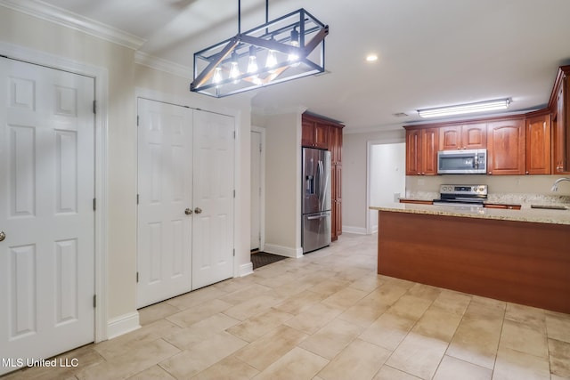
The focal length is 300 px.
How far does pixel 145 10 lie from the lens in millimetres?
2084

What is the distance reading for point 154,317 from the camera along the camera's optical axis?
2.72 meters

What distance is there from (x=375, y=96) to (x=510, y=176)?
3.00 m

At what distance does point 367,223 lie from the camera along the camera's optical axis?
22.4 feet

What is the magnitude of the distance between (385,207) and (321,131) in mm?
2209

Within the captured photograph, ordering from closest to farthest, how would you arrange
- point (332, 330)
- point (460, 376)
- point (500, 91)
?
point (460, 376) < point (332, 330) < point (500, 91)

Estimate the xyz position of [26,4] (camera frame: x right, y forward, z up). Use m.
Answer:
(-1.68, 1.95, 1.21)

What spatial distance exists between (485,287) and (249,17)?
3508 millimetres

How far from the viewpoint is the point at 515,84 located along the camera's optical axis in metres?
3.62

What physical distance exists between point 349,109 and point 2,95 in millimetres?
4273

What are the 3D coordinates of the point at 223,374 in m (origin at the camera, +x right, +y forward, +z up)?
(-0.39, 1.92, -1.18)

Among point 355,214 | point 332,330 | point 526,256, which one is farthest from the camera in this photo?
point 355,214

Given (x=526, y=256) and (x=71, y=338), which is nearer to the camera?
(x=71, y=338)

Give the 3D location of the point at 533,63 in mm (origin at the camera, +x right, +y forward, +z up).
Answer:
(2460, 2977, 1254)

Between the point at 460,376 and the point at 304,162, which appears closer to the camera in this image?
the point at 460,376

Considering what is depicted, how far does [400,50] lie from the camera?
2701 mm

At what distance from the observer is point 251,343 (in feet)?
7.52

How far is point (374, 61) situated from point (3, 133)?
303 cm

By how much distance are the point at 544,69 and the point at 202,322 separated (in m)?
4.23

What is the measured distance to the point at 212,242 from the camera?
11.5 ft

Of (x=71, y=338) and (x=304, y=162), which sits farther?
(x=304, y=162)

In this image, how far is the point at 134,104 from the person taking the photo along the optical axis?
257 cm

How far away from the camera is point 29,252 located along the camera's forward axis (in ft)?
6.64
